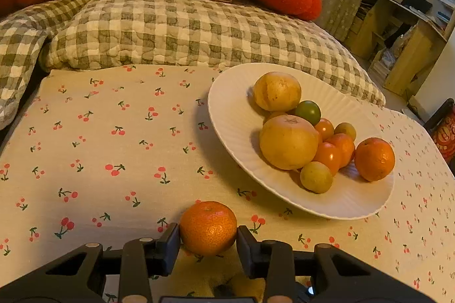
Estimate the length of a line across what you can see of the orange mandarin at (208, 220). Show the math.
Physical span ~ 3.4 cm
Endpoints: (208, 201), (208, 256)
Apparent span = 256 - 201 = 55 px
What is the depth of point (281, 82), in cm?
21.9
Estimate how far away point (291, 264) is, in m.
0.08
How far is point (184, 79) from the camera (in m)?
0.29
